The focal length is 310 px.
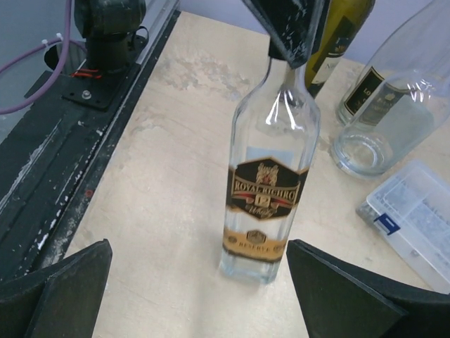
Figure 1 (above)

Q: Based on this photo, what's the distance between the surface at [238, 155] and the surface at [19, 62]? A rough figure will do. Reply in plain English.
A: Going straight from the surface at [238, 155] to the surface at [19, 62] covers 0.43 m.
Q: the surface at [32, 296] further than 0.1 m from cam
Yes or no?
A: No
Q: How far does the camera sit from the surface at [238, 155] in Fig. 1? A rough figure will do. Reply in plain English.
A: Along the camera's viewing axis, the surface at [238, 155] in Fig. 1 is 0.24 m out.
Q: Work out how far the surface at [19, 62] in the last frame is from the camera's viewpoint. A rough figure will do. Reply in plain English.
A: The camera sees the surface at [19, 62] in the last frame at a depth of 0.46 m.
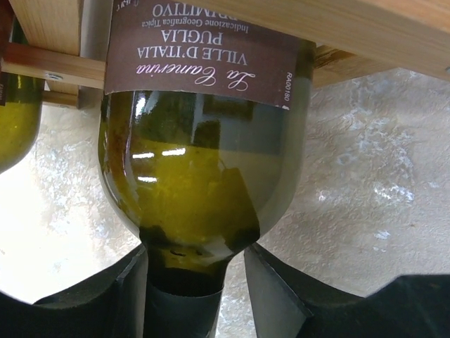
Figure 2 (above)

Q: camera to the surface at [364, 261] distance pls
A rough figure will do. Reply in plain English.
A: The picture puts the surface at [364, 261] at a depth of 0.17 m.
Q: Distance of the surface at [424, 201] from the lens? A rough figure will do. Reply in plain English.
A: Seen from the camera, the surface at [424, 201] lies at a depth of 0.16 m.
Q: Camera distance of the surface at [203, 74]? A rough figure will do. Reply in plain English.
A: The depth at the surface at [203, 74] is 0.08 m.
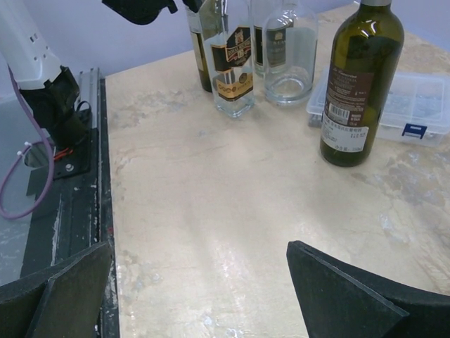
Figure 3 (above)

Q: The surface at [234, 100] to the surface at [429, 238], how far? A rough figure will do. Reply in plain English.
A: The Euclidean distance from the surface at [234, 100] to the surface at [429, 238] measures 0.36 m.
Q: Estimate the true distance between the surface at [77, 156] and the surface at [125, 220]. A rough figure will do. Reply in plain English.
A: As the crow flies, the surface at [77, 156] to the surface at [125, 220] is 0.19 m.
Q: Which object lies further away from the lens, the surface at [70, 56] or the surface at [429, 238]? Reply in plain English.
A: Measured from the camera, the farther of the surface at [70, 56] and the surface at [429, 238] is the surface at [70, 56].
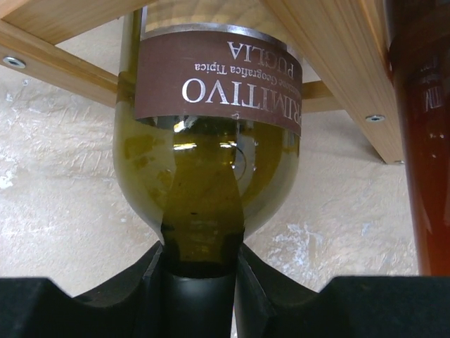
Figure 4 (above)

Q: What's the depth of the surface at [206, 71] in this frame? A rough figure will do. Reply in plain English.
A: In camera coordinates, the surface at [206, 71] has a depth of 0.09 m.
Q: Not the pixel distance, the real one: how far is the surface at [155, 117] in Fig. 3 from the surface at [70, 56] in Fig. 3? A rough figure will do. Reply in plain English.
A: Measured point to point, the surface at [155, 117] in Fig. 3 and the surface at [70, 56] in Fig. 3 are 0.34 m apart.
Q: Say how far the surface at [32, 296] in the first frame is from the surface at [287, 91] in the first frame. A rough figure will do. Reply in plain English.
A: Between the surface at [32, 296] in the first frame and the surface at [287, 91] in the first frame, the distance is 0.19 m.
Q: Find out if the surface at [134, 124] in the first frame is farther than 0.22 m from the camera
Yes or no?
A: Yes
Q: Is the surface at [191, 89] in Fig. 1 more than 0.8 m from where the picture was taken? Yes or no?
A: No
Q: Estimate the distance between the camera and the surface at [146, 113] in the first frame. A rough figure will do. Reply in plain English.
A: The depth at the surface at [146, 113] in the first frame is 0.47 m.
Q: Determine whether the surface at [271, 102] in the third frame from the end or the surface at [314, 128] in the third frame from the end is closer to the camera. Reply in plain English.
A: Of the surface at [314, 128] in the third frame from the end and the surface at [271, 102] in the third frame from the end, the one nearer the lens is the surface at [271, 102] in the third frame from the end.
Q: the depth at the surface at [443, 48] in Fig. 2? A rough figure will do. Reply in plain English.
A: The depth of the surface at [443, 48] in Fig. 2 is 0.07 m.
